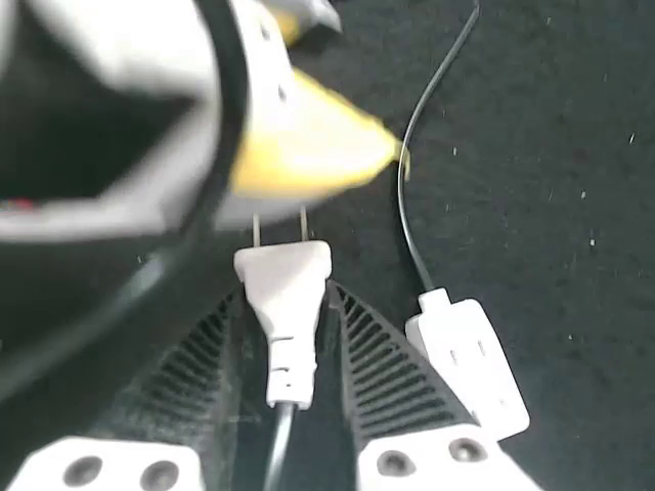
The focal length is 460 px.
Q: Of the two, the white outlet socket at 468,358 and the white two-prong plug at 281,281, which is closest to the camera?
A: The white two-prong plug
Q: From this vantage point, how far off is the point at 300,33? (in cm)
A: 11.7cm
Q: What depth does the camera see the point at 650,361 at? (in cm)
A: 20.3cm
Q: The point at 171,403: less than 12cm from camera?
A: Yep
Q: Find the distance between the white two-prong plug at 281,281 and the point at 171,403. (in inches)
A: 1.7in
